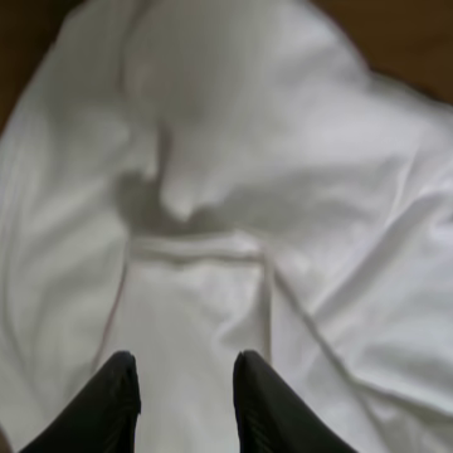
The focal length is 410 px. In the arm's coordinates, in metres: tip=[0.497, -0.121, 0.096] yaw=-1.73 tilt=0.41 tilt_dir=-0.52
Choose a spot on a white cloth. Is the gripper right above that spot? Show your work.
White cloth: at (196, 290)
Spot straight below the gripper: (153, 284)
Error right in the picture ≈ 0.021 m
Error up in the picture ≈ -0.003 m
Picture right, in the arm's axes = (cos(yaw), sin(yaw)) = (cos(-1.73), sin(-1.73)) = (-0.159, -0.987)
Picture up, in the arm's axes = (-sin(yaw), cos(yaw)) = (0.987, -0.159)
Move = error right · picture right + error up · picture up = 0.021 · (-0.159, -0.987) + (-0.003) · (0.987, -0.159) = (-0.006, -0.020) m
Goal = tip + move = (0.497, -0.121) + (-0.006, -0.020) = (0.491, -0.141) m
Length of the move = √((-0.006)² + (-0.020)²) = 0.021 m
Lined up (within 0.02 m)? 0.021 ≥ 0.02, so no
